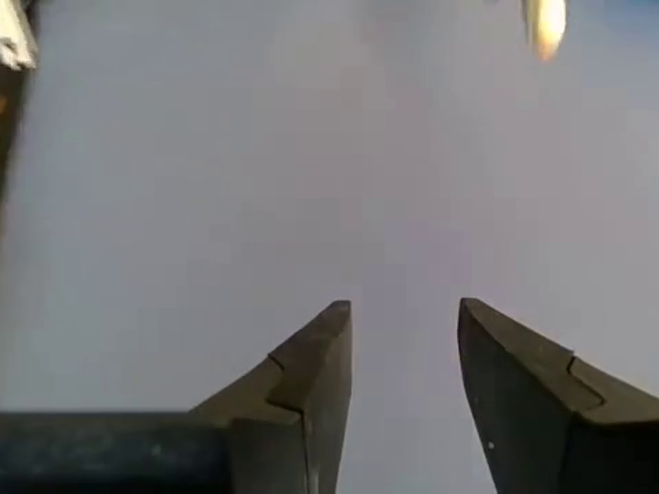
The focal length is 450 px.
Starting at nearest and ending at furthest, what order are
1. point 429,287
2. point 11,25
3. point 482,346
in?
point 482,346 < point 429,287 < point 11,25

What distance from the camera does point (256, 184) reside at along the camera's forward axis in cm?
31.7

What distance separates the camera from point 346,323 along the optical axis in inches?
3.57

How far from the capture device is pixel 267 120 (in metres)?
0.346

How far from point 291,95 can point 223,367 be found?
0.215 meters

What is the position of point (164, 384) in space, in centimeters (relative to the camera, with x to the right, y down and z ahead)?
(-9.2, 7.7, 25.7)

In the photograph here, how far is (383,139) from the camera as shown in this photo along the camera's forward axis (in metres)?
0.324

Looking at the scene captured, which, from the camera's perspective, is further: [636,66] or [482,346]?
[636,66]

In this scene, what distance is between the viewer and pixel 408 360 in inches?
9.70

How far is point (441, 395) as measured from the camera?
0.235 metres

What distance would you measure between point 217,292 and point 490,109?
0.236m

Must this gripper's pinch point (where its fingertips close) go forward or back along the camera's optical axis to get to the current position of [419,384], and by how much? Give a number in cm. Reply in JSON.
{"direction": "forward", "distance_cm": 13.1}

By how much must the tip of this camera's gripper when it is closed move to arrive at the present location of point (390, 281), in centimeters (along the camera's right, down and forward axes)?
(1.8, 0.2, 16.2)

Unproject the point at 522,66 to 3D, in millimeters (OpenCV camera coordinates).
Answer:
(155, -145, 346)

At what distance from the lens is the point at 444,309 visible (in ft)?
0.845

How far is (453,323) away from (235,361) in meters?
0.127

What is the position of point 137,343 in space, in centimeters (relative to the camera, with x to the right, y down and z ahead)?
(-11.2, 5.7, 27.0)

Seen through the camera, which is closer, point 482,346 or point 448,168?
point 482,346

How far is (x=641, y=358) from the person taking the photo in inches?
9.10

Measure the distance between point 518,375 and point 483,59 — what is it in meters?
0.344

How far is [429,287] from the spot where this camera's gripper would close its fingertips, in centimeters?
16.3

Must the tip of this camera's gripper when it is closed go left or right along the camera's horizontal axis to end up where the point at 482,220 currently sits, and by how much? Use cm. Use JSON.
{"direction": "right", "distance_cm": 8.0}

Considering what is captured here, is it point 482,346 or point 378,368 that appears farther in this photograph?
point 378,368

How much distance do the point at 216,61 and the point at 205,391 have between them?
0.901ft

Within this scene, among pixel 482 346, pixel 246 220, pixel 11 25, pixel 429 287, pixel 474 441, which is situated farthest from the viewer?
pixel 11 25

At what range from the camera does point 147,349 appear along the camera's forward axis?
268mm

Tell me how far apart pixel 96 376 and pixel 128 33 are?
31.3 centimetres
